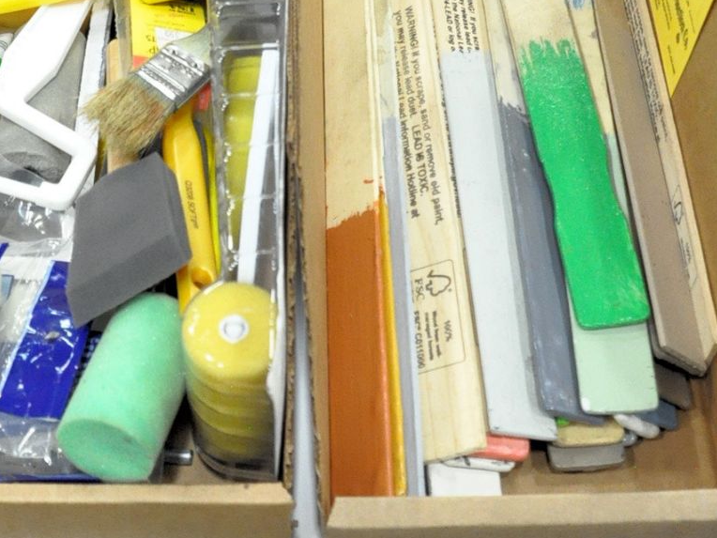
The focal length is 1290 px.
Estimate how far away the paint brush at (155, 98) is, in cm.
97.7
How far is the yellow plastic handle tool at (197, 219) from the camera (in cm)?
94.3
